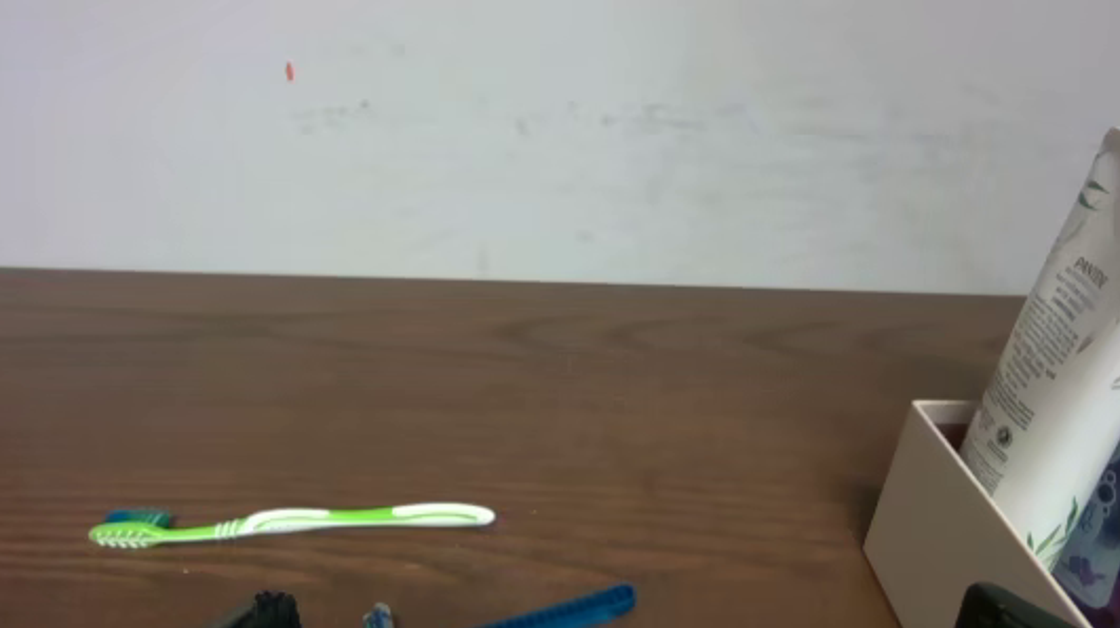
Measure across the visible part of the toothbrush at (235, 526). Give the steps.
Physical span ≈ 19.2 cm
Edges: (91, 529), (492, 521)
Apparent span = √((492 − 91)² + (529 − 521)²) = 401 px
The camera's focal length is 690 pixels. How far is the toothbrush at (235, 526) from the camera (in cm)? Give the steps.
Depth = focal length × physical span / apparent span = 690 × 19.2 / 401 = 33.0 cm
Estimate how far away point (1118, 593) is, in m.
0.27
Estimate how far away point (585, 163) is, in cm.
56.8
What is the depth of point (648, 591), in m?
0.32
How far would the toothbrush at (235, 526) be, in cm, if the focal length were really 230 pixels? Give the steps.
Depth = focal length × physical span / apparent span = 230 × 19.2 / 401 = 11.0 cm
